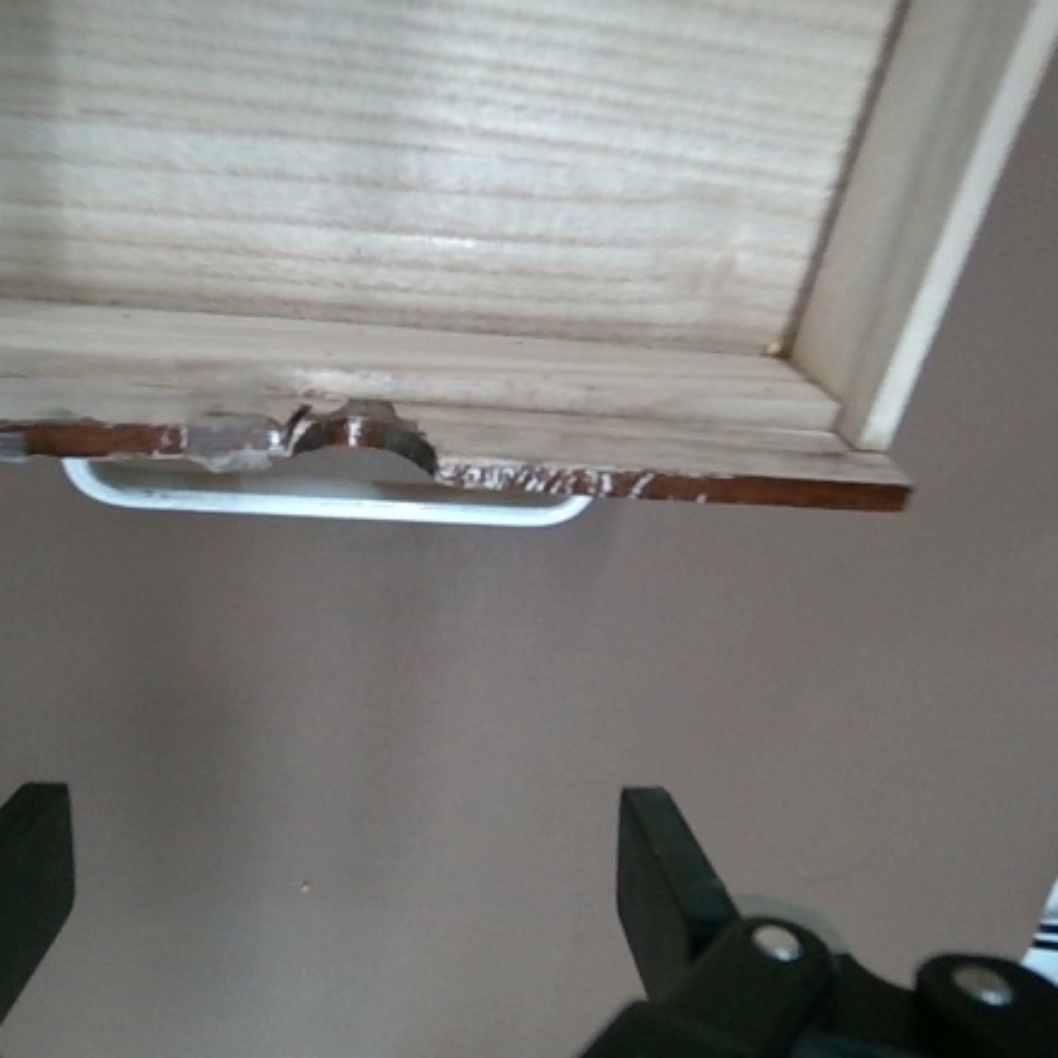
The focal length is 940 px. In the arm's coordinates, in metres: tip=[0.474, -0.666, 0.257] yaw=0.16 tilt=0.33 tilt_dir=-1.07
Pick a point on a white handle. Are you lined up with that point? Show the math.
White handle: at (263, 494)
Spot straight below the gripper: (316, 522)
Gap right in the image ≈ -0.016 m
Gap up in the image ≈ 0.011 m
Image right, in the arm's axes = (cos(yaw), sin(yaw)) = (cos(0.16), sin(0.16)) = (0.987, 0.159)
Image up, in the arm's axes = (-sin(yaw), cos(yaw)) = (-0.159, 0.987)
Move = gap right * image right + gap up * image up = -0.016 * (0.987, 0.159) + 0.011 * (-0.159, 0.987) = (-0.018, 0.008) m
Target = tip + move = (0.474, -0.666) + (-0.018, 0.008) = (0.456, -0.658) m
Length of the move = sqrt((-0.018)^2 + 0.008^2) = 0.01970 m
Lined up (within 0.02 m)? 0.01970 < 0.02, so yes
